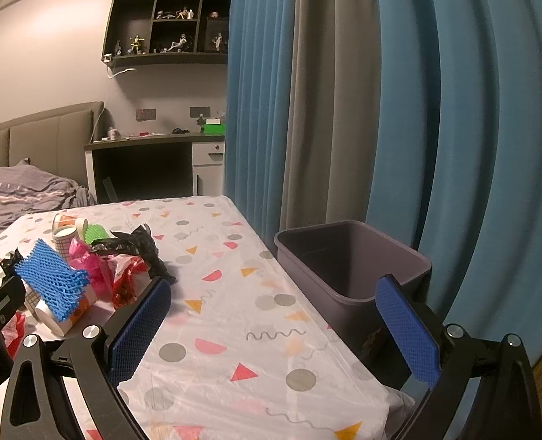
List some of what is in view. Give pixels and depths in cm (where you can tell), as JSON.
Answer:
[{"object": "blue foam net", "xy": [55, 276]}, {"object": "grey bin", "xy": [349, 266], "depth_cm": 57.6}]

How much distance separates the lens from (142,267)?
0.956 feet

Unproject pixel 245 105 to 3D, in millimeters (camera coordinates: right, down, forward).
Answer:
(-117, -533, 1069)

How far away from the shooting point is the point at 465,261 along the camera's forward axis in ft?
1.047

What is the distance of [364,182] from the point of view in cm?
53.2

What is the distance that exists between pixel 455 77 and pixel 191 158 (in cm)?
152.3

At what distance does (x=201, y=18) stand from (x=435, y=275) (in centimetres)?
206.6

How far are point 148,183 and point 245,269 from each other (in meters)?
1.514

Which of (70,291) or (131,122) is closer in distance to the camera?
(70,291)

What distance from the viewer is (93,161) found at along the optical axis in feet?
4.046

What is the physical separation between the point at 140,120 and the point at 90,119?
43.6 centimetres

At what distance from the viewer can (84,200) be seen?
47.60 inches

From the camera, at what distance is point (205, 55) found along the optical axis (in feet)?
4.893

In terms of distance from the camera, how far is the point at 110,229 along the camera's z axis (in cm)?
52.3

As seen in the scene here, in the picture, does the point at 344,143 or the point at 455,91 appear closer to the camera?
the point at 455,91

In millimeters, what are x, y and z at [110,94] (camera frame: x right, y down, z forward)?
(-1286, -993, 1505)

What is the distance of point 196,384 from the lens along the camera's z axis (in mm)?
210

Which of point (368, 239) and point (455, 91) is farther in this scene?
point (368, 239)
